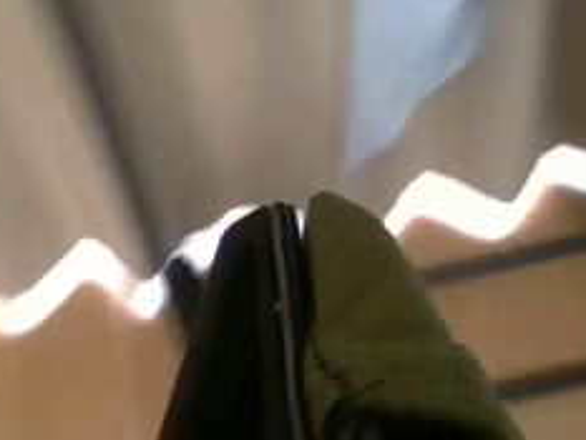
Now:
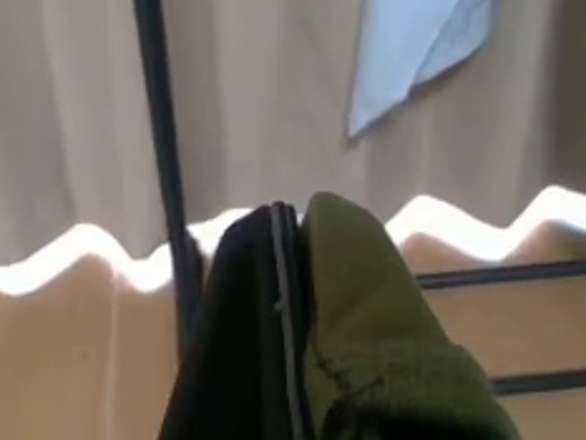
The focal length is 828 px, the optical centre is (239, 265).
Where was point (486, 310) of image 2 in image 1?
[492, 302]
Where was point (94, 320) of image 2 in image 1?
[100, 356]
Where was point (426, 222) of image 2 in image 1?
[428, 202]
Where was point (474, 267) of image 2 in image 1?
[478, 251]
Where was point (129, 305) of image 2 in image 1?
[132, 337]
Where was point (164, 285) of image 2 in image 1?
[164, 311]
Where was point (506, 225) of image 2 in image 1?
[511, 197]
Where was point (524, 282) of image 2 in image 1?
[530, 268]
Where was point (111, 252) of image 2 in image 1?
[111, 275]
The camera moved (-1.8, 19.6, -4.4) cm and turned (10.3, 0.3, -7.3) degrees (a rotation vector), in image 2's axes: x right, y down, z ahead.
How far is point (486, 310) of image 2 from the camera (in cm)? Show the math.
Match in image 1: (492, 302)
Lens distortion: small
Without the rotation = (492, 302) rotated by (-10.3, -0.3, 7.3) degrees = (478, 486)
Parallax in y = 486 - 310 = 176 px
Pixels from centre = 486 - 265 = 221 px
Depth = (focal length × move down - pixels from centre × move ahead) / parallax = (828 × 19.6 - 221 × (-4.4)) / 176 = (16228.8 - (-972.4)) / 176 = 17201.2 / 176 = 97.7 cm
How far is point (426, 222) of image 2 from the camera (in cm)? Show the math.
Match in image 1: (428, 202)
Lens distortion: small
Without the rotation = (428, 202) rotated by (-10.3, -0.3, 7.3) degrees = (421, 375)
Parallax in y = 375 - 222 = 153 px
Pixels from centre = 375 - 265 = 110 px
Depth = (focal length × move down - pixels from centre × move ahead) / parallax = (828 × 19.6 - 110 × (-4.4)) / 153 = (16228.8 - (-484)) / 153 = 16712.8 / 153 = 109.2 cm
